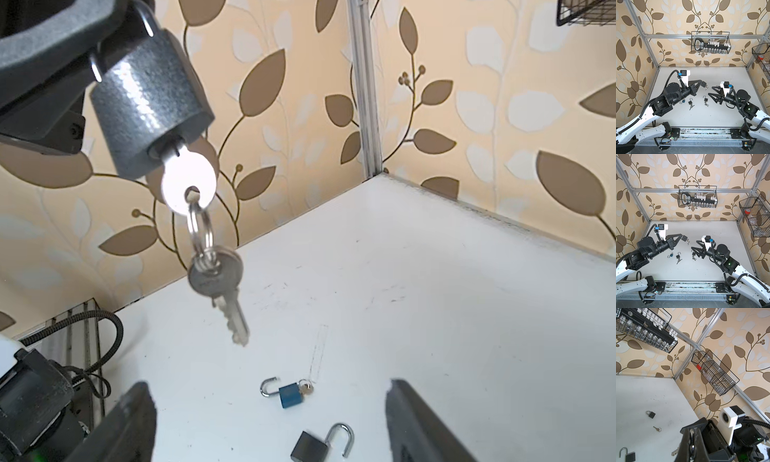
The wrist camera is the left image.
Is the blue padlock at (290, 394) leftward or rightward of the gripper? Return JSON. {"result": "right"}
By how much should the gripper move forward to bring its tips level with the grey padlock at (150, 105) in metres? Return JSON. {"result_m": 0.034}
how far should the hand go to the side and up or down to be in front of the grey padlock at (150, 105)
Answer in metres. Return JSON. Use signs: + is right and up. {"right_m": -0.031, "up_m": 0.066}
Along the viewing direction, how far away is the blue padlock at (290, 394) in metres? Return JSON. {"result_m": 0.439}
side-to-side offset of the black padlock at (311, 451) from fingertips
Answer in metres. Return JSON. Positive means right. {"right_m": 0.046}
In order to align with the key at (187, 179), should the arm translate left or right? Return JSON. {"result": "left"}
